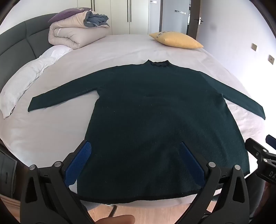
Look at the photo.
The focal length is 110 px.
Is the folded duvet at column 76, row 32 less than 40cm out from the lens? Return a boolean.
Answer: false
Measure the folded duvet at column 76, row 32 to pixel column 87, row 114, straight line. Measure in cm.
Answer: roughly 109.5cm
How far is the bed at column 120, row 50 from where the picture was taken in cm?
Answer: roughly 76.9cm
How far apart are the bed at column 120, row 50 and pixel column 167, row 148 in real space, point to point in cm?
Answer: roughly 82.9cm
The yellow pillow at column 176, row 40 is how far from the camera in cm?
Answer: roughly 75.0cm
